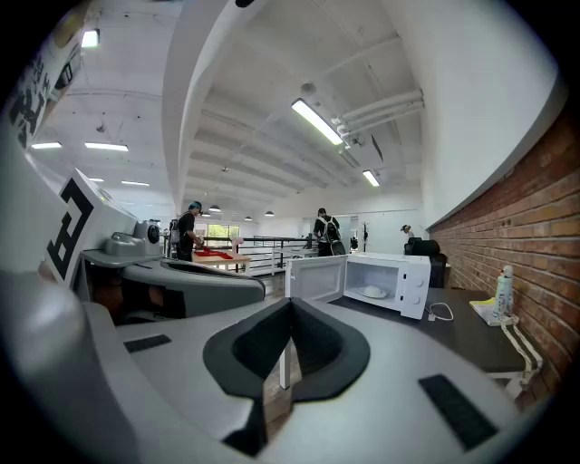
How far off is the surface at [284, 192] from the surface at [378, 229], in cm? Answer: Roughly 410 cm
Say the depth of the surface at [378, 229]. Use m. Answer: Roughly 4.43 m
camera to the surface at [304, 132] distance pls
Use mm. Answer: Roughly 2743 mm
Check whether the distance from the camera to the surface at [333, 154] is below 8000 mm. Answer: Yes
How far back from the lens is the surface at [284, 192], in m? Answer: Roughly 5.92 m
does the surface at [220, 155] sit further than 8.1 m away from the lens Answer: No
